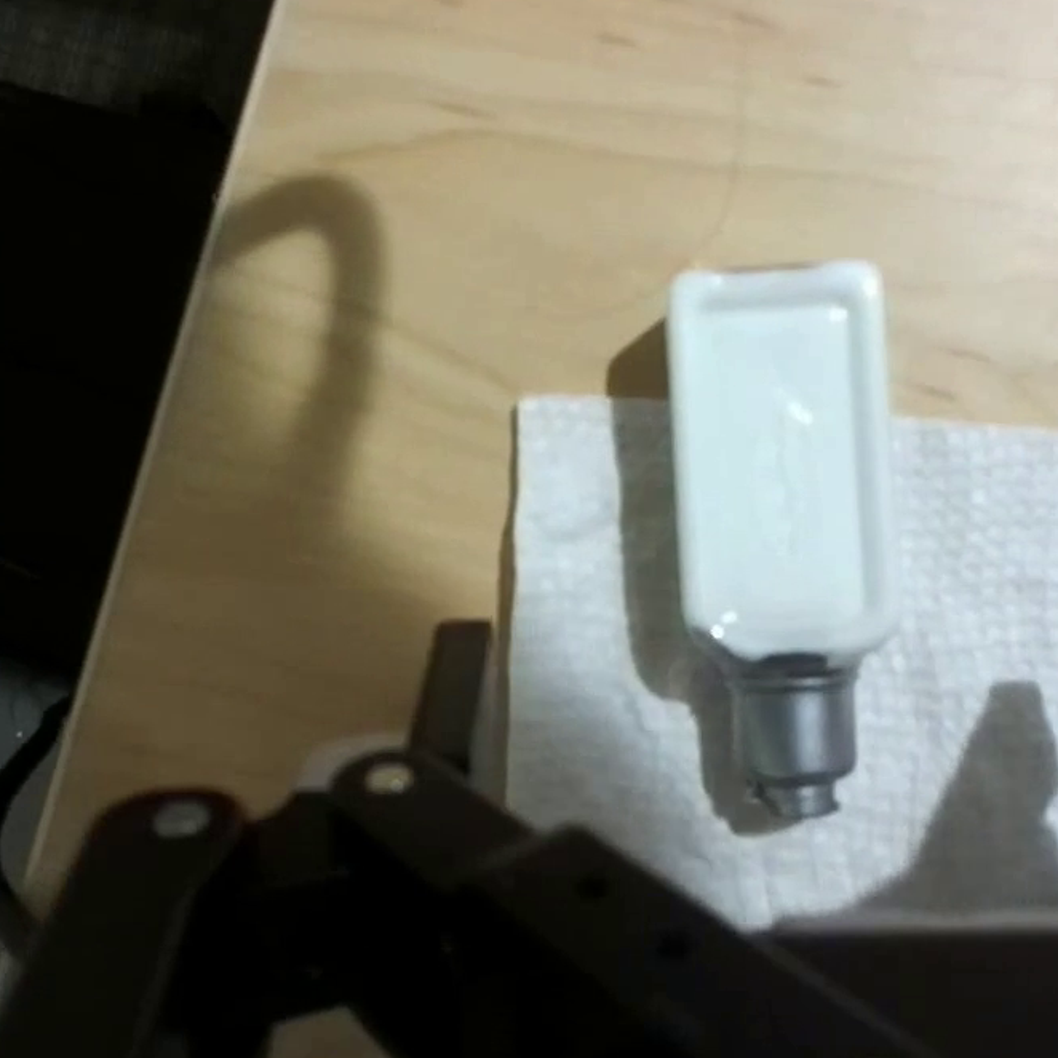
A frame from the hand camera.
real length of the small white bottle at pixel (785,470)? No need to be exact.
around 8 centimeters
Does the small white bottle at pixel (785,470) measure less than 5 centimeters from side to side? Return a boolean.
true
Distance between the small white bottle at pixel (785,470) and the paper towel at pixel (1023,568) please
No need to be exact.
around 5 centimeters
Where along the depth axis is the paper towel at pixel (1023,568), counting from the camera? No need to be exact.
around 19 centimeters
